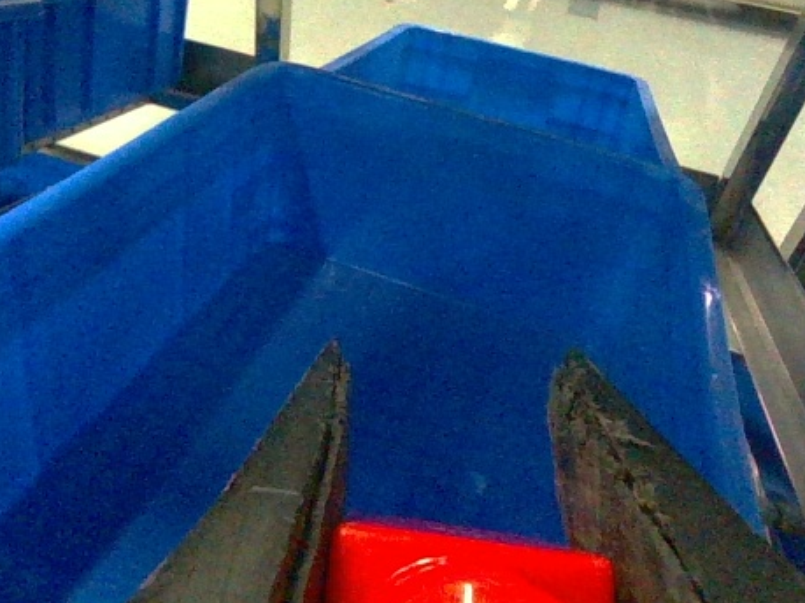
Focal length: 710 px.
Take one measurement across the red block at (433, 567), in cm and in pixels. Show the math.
Actual size ≈ 3.2 cm
Edge pixels: (330, 567), (612, 567)
Size in pixels = 612 - 330 = 282 px
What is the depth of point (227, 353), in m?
0.495
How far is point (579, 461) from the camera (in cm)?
8.5
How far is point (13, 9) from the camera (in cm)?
64.7
